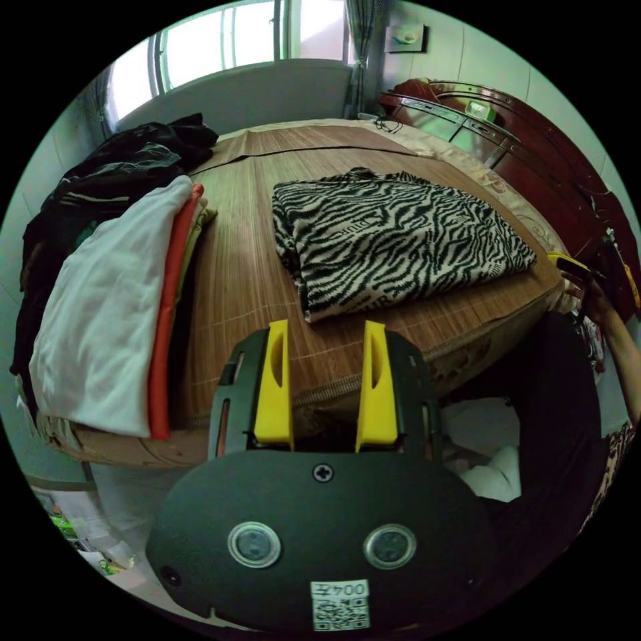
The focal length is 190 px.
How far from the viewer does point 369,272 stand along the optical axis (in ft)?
0.827

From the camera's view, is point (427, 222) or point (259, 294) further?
point (427, 222)

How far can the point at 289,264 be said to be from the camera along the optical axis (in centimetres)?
25.5

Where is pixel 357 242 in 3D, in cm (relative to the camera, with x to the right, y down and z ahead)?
(5.4, -13.1, 27.2)

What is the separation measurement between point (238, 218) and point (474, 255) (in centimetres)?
48.0

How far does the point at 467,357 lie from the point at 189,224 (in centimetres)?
50.0

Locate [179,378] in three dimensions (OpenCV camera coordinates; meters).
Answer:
(-0.183, 0.066, 0.195)

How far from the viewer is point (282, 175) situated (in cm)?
42.4

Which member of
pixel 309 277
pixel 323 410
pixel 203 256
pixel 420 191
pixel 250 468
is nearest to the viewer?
pixel 250 468

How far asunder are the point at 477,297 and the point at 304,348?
30.1 centimetres

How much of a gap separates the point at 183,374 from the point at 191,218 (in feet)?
0.846

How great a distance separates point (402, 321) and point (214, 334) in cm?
24.7

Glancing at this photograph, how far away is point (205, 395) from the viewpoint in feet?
0.624

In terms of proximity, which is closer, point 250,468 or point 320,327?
point 250,468

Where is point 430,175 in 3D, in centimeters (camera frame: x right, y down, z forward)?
(41.1, -57.5, 50.8)

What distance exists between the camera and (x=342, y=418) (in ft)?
0.680

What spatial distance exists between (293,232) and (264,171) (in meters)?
0.396

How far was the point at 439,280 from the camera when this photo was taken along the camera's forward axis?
0.800 ft

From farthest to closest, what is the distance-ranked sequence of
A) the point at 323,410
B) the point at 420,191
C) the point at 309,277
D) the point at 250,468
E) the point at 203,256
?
the point at 420,191 > the point at 203,256 > the point at 309,277 > the point at 323,410 > the point at 250,468

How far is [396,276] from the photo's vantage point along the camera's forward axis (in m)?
0.253

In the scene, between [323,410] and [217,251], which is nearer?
[323,410]

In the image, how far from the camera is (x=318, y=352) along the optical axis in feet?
0.705

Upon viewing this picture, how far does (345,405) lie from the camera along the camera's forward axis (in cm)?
20.1
